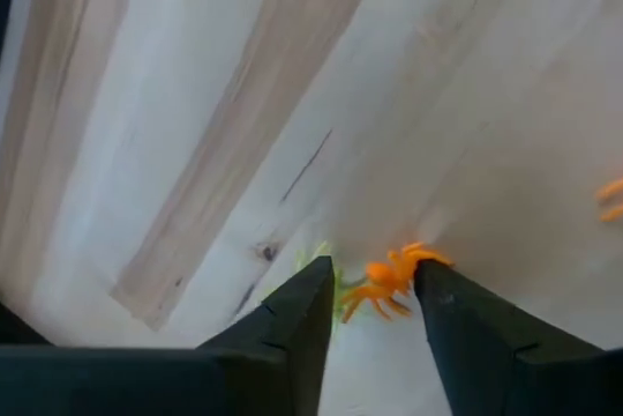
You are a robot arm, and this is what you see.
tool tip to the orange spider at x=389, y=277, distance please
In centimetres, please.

1.1

